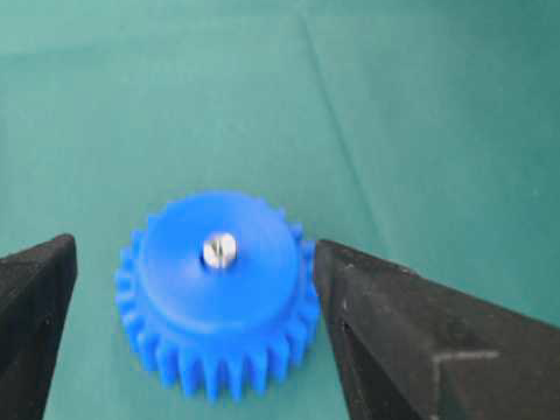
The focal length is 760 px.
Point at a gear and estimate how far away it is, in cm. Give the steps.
Position in the image: (218, 291)
Opposite edges: (217, 191), (217, 398)
Size in the image = 398 - 191 = 207 px
Actual size ≈ 7.9 cm
Depth = focal length * actual size / size in the image = 760 * 7.9 / 207 = 29.0 cm
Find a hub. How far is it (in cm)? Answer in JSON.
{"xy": [221, 251], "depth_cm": 27.3}
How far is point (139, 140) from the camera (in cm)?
36.2
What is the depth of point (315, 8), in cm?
40.4
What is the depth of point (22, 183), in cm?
35.1
